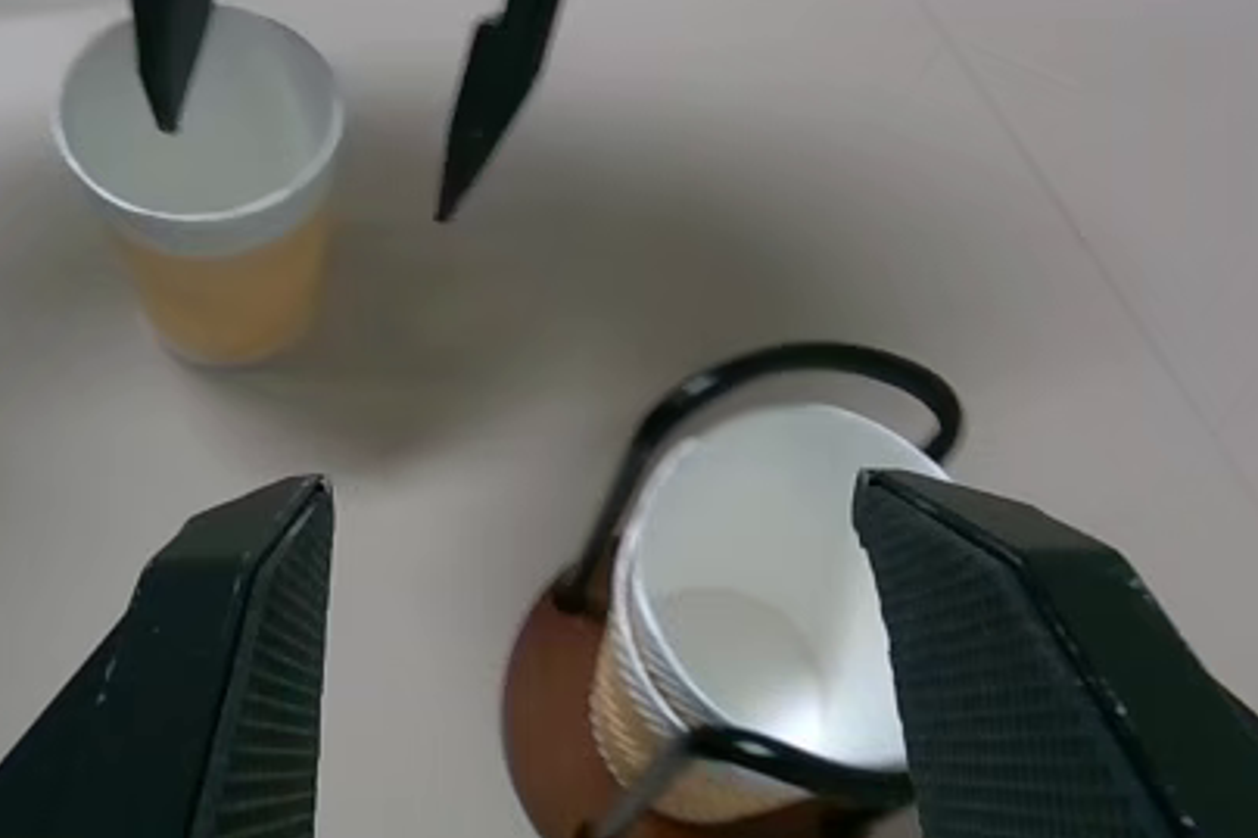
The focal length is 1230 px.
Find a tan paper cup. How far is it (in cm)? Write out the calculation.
Position in the image: (222, 244)
Endpoints: (115, 233), (340, 112)
Size in the image = √((340 - 115)² + (233 - 112)²) = 255 px
Physical size ≈ 6.3 cm
Depth = focal length × physical size / size in the image = 1230 × 6.3 / 255 = 30.4 cm
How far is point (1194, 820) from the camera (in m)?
0.061
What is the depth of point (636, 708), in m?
0.251
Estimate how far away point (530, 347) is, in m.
0.379
